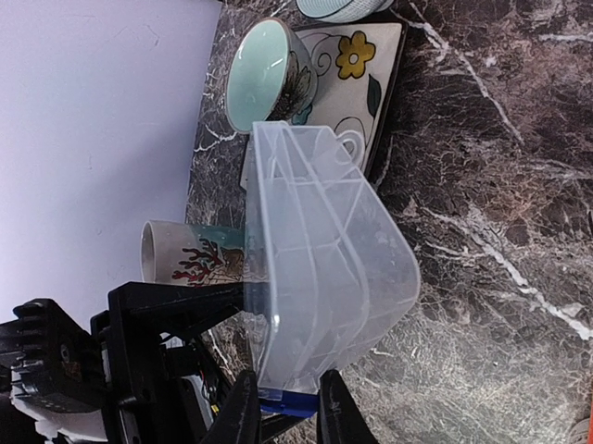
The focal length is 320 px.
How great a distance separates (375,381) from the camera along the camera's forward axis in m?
0.247

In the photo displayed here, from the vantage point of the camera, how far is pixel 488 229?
0.177 metres

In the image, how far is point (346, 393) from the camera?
0.076 meters

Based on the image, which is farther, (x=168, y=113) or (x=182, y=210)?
(x=182, y=210)

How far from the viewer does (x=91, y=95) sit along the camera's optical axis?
52.0 cm

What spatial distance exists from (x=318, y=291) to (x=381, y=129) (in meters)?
0.184

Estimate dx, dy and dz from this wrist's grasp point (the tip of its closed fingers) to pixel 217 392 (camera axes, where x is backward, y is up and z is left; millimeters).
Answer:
(-417, -256, 128)

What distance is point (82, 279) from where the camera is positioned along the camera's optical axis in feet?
1.983

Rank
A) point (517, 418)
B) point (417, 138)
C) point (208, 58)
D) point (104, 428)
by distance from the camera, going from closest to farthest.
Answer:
point (104, 428), point (517, 418), point (417, 138), point (208, 58)

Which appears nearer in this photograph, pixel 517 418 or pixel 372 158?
pixel 517 418

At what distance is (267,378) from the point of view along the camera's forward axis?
9.1cm

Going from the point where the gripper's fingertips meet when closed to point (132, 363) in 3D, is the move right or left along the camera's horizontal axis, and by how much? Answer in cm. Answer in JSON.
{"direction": "left", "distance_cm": 8.2}

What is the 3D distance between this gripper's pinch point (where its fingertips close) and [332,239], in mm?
49

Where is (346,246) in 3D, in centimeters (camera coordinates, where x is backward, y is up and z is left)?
(-8.7, -0.7, -1.6)

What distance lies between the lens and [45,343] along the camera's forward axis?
82mm

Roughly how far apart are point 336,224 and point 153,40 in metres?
0.671

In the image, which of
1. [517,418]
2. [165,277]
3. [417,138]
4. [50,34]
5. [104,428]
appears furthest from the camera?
[50,34]

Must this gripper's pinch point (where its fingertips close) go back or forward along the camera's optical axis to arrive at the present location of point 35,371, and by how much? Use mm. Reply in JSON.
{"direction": "back", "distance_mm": 21}

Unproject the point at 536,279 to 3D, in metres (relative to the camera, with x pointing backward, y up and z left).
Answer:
(-0.149, -0.034, -0.150)

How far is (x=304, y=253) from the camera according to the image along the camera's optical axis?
85mm

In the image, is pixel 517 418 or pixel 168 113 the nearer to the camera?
pixel 517 418

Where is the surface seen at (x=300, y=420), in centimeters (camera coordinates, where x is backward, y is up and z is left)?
(-13.0, -9.3, -0.6)

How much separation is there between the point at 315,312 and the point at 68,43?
69.7 cm

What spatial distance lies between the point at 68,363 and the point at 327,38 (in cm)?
32.6

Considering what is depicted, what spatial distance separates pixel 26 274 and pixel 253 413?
0.723m

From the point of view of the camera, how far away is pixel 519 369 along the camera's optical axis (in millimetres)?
150

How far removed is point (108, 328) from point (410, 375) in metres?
0.218
